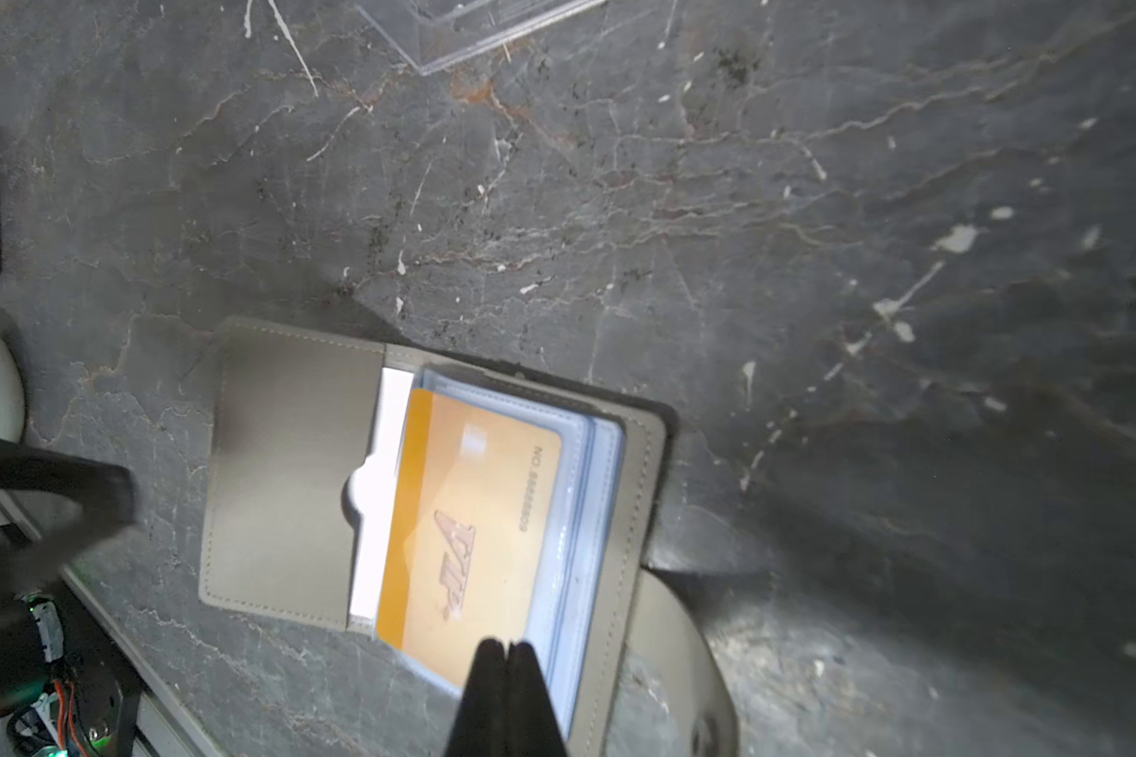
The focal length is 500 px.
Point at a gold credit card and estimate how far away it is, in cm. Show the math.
Location: (480, 461)
Edge pixels: (440, 676), (487, 411)
Span in pixels = sqrt((487 - 440)^2 + (676 - 411)^2) = 269 px
True span ≈ 8.5 cm
Depth = focal length * true span / span in pixels = 500 * 8.5 / 269 = 15.8 cm
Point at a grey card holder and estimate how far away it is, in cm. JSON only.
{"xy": [299, 377], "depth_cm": 18.5}
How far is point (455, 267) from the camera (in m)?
0.172
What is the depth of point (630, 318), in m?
0.143
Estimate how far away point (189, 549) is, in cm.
25.9
